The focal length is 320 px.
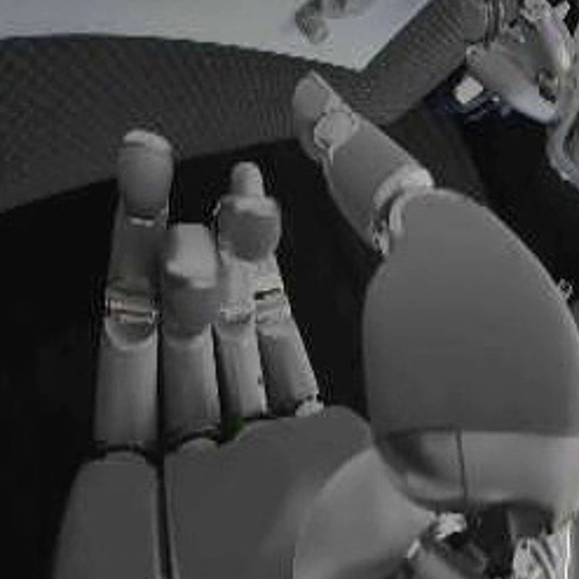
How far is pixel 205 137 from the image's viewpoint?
10.83 inches

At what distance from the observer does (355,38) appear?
0.259 m

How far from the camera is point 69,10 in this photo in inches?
3.93

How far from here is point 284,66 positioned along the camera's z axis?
24.5 cm

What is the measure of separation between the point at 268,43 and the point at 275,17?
23mm

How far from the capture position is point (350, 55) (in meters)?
0.285

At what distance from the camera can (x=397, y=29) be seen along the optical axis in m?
0.282

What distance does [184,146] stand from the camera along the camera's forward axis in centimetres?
26.7

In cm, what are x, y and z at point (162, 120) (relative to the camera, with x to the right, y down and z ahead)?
(-9.9, -10.0, 21.8)

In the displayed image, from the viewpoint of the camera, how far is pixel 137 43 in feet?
0.469

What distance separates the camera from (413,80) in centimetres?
47.9

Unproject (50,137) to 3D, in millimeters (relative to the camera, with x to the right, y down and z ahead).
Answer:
(-154, -70, 159)

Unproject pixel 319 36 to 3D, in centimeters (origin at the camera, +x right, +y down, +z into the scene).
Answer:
(1.9, -14.2, 19.2)
